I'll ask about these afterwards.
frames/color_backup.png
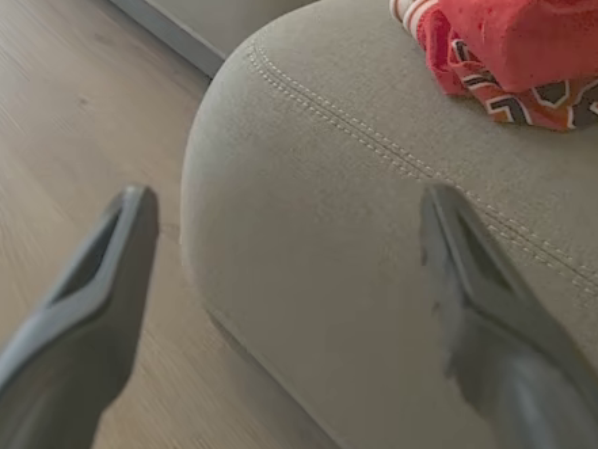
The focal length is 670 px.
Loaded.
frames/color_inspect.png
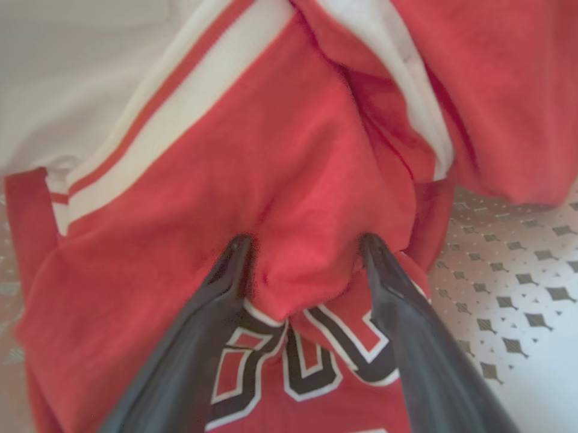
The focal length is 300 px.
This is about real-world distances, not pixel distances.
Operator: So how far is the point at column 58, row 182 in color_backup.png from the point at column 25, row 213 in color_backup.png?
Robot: 0.063 m
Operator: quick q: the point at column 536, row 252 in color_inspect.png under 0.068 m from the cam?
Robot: nope
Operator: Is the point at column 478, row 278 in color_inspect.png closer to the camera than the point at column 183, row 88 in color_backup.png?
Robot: yep
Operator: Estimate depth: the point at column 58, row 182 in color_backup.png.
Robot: 0.830 m
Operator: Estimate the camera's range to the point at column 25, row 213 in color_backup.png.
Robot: 0.786 m
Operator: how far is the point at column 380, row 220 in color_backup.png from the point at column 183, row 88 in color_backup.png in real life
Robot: 0.683 m
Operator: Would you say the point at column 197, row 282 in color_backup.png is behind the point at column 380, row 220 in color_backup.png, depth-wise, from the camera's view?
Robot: yep
